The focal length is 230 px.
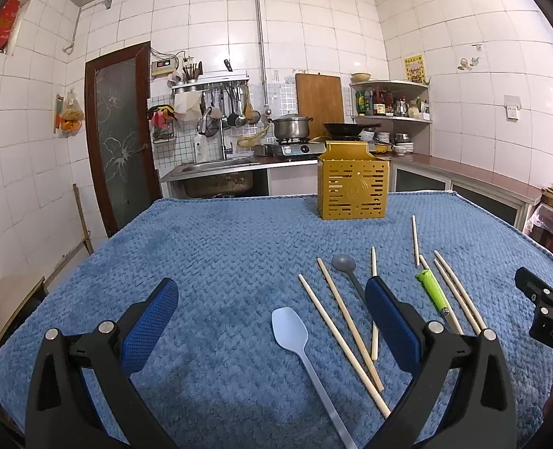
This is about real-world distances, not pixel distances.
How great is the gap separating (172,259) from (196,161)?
142.4cm

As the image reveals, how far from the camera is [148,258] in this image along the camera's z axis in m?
0.36

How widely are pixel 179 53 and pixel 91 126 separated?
0.96 m

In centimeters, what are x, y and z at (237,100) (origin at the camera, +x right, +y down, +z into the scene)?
(-28.6, -92.5, 150.2)

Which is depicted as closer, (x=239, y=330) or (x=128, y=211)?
(x=239, y=330)

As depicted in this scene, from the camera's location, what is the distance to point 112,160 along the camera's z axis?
1488 millimetres

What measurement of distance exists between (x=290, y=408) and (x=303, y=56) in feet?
6.96

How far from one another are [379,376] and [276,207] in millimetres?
461

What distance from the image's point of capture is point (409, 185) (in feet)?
4.34

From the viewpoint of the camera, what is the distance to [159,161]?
5.224 feet

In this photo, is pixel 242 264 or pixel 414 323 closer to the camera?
pixel 414 323

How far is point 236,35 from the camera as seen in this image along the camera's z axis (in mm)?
1341

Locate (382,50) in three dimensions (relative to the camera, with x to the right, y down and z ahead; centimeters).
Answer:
(112.5, -180.0, 164.9)

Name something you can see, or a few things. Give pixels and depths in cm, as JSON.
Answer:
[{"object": "boxy yellow plastic holder", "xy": [353, 183], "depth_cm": 45.2}]

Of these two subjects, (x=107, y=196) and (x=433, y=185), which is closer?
(x=433, y=185)

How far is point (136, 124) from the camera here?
1438 mm

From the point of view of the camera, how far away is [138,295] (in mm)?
266

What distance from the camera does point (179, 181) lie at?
3.956 feet
